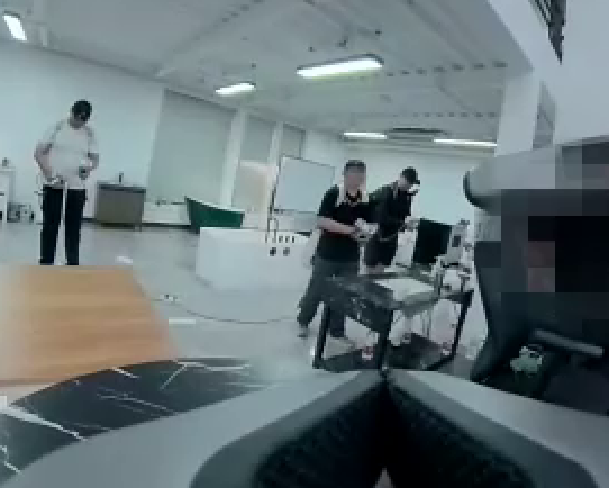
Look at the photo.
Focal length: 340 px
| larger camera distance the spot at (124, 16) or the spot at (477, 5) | The spot at (124, 16) |
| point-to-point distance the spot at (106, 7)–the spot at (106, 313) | 3.63 m |
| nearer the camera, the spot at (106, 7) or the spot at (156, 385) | The spot at (156, 385) |
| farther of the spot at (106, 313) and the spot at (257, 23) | The spot at (257, 23) |
